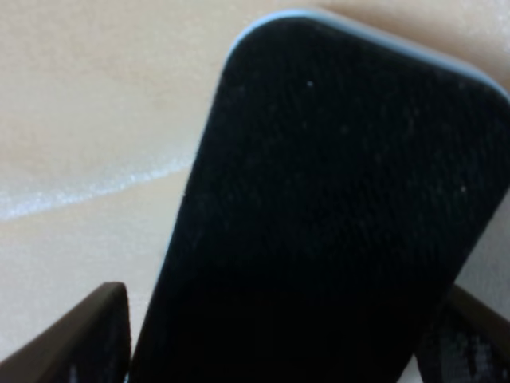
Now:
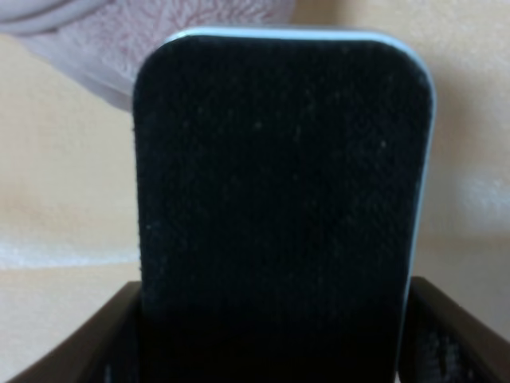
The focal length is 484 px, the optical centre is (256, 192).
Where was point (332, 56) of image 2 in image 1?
moved
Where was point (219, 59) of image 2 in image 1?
moved
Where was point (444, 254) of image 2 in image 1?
out of view
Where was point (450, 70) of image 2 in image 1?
out of view
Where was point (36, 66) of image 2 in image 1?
out of view
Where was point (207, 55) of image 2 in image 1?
moved
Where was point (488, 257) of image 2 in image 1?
out of view
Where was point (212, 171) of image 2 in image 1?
moved
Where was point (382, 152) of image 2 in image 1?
moved
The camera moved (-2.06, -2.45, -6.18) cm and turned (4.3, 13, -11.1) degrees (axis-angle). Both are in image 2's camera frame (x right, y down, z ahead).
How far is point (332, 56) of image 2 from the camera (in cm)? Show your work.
Match in image 1: it moved, so can't triangulate
Depth by eye ≈ 8.9 cm
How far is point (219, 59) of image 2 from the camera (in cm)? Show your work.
Match in image 1: it moved, so can't triangulate
Depth by eye ≈ 8.9 cm
